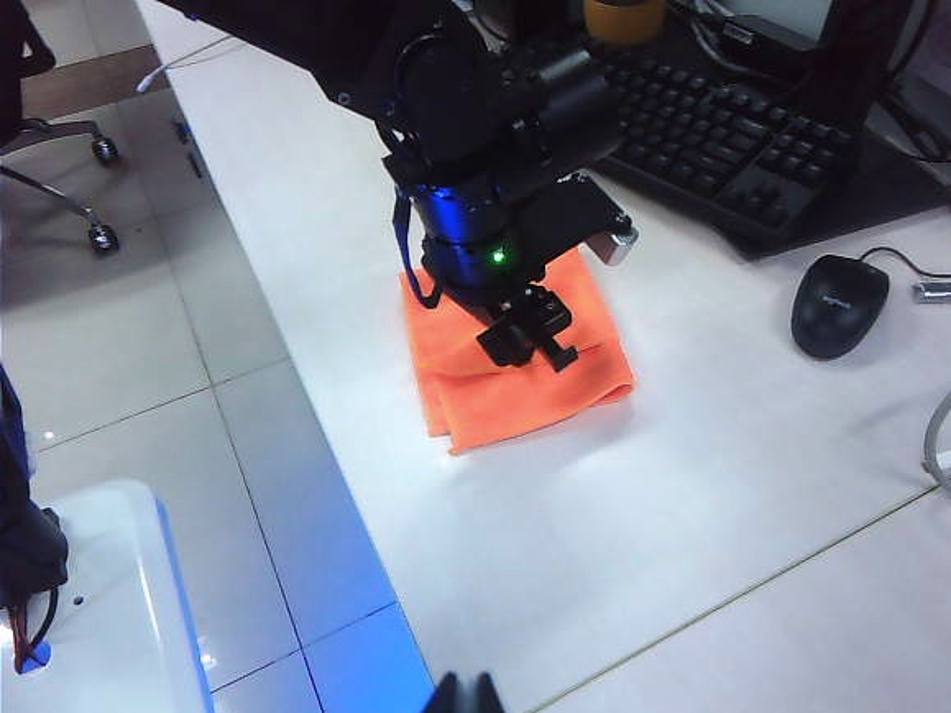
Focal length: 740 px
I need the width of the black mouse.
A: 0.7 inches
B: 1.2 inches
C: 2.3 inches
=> C: 2.3 inches
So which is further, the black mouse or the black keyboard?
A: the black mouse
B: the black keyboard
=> B: the black keyboard
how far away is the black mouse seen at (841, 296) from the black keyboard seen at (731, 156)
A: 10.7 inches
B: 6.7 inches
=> B: 6.7 inches
